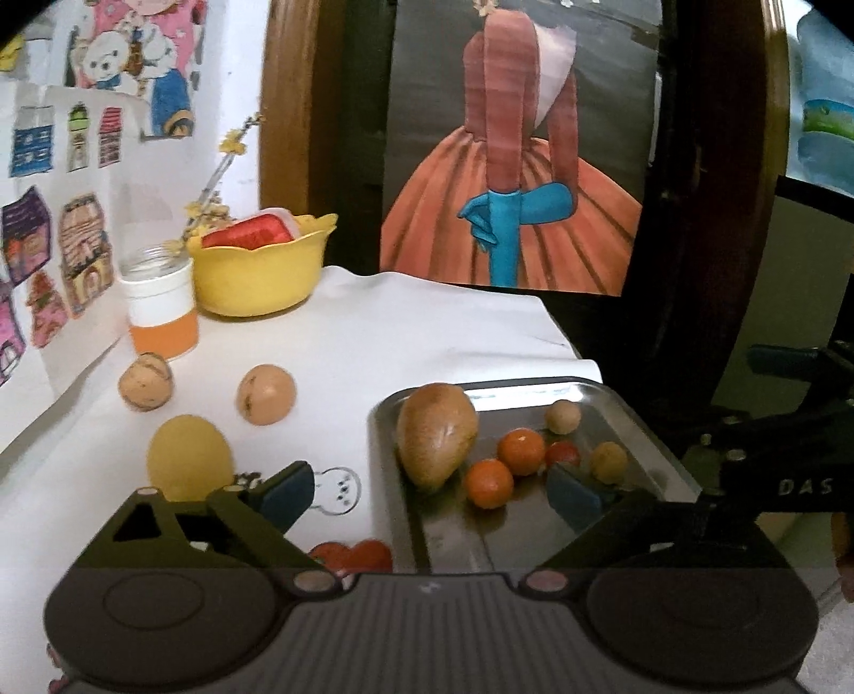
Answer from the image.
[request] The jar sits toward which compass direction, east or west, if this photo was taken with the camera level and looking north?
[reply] west
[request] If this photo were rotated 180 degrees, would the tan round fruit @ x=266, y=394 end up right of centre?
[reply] yes
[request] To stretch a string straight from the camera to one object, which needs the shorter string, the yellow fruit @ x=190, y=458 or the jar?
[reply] the yellow fruit
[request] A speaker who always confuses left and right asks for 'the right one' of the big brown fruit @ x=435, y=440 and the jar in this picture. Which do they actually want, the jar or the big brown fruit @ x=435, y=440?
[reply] the jar
